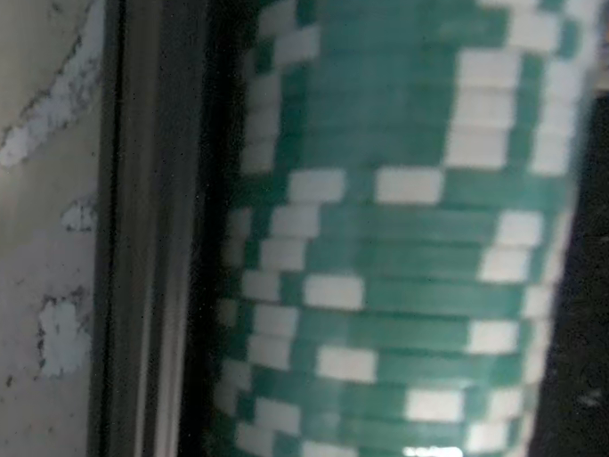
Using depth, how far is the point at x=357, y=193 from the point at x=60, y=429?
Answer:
Approximately 5.2 cm
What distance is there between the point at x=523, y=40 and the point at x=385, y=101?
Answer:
Approximately 1.5 cm
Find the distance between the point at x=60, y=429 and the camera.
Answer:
Approximately 8.2 cm
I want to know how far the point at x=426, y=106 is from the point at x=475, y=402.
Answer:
Approximately 3.1 cm
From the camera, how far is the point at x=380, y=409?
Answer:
Approximately 7.1 cm
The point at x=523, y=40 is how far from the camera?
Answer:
Approximately 7.6 cm
